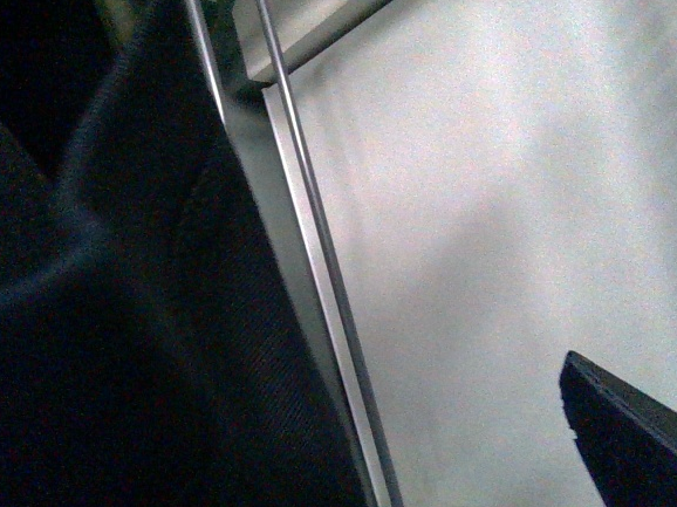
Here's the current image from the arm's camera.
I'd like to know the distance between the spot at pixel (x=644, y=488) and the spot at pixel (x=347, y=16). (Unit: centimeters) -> 133.9cm.
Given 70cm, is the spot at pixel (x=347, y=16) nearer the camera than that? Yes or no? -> No.
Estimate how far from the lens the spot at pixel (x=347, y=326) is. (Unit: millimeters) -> 826mm.
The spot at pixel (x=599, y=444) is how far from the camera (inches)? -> 3.5in.
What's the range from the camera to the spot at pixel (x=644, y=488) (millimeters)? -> 77mm.
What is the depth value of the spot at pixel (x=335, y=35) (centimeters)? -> 131.0cm.
